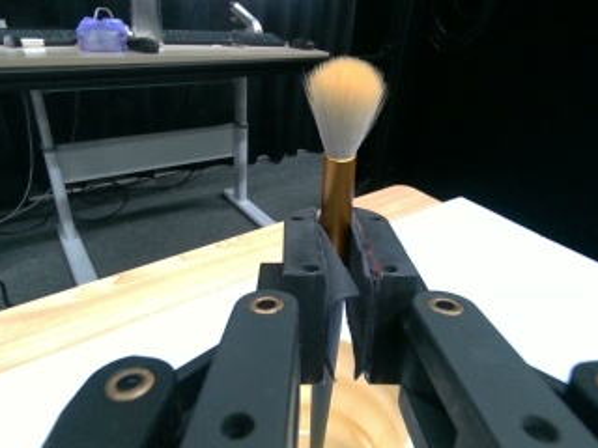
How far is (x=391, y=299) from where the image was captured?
0.261 feet

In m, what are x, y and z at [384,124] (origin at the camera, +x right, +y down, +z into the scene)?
(0.300, -0.354, 1.443)

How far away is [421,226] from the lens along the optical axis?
1.683ft

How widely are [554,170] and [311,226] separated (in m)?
1.199

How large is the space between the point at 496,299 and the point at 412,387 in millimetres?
370

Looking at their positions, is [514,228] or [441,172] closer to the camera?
[514,228]

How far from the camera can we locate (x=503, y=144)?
1.195 metres

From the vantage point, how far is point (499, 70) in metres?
1.162

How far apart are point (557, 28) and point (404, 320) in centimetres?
124.3

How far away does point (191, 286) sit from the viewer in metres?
0.413

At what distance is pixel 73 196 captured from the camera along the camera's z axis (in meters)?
1.878

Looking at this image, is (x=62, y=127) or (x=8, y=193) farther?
(x=8, y=193)

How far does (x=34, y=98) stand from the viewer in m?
1.258

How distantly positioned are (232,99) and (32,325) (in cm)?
157.0

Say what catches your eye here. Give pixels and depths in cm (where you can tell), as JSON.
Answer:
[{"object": "makeup brush", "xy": [339, 191], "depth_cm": 10.0}, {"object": "keyboard", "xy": [213, 36], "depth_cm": 137.6}, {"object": "cup", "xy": [363, 411], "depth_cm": 23.2}, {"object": "tan bristles", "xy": [346, 99]}]

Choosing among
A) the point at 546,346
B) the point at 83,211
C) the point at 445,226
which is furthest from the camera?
the point at 83,211

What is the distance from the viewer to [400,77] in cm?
135.5

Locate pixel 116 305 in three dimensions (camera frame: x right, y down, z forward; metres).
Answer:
(-0.173, 0.077, 0.381)
